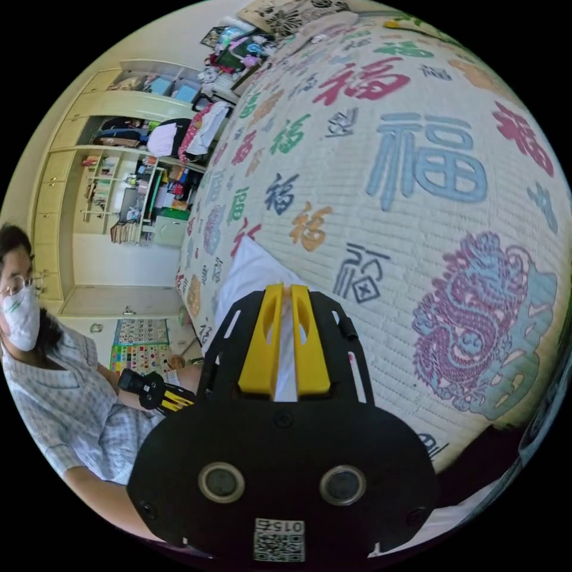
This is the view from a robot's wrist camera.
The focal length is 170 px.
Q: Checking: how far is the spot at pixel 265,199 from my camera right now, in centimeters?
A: Approximately 25.9 centimeters.
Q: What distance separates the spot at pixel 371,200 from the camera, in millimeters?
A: Approximately 140 millimeters.
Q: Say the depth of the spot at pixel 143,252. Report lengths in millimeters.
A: Approximately 1782 millimeters.
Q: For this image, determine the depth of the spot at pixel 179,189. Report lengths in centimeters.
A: Approximately 166.2 centimeters.
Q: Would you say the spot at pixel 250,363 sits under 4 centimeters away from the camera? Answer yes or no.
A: No.
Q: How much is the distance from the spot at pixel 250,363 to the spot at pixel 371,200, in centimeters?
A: Approximately 17.0 centimeters.
